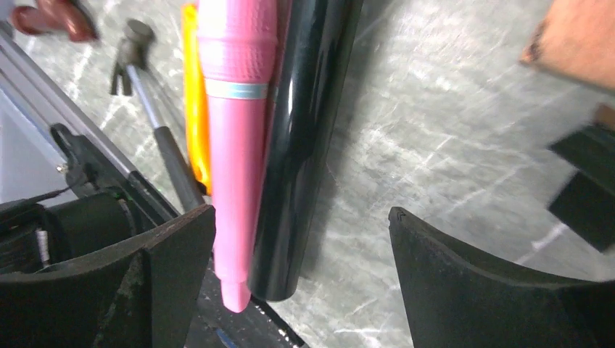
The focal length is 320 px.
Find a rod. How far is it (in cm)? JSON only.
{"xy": [323, 21], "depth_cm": 14.3}
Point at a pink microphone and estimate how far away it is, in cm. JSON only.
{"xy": [238, 22], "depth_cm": 15.9}
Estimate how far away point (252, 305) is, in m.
0.26
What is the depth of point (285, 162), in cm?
17.6
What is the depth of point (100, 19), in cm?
27.4
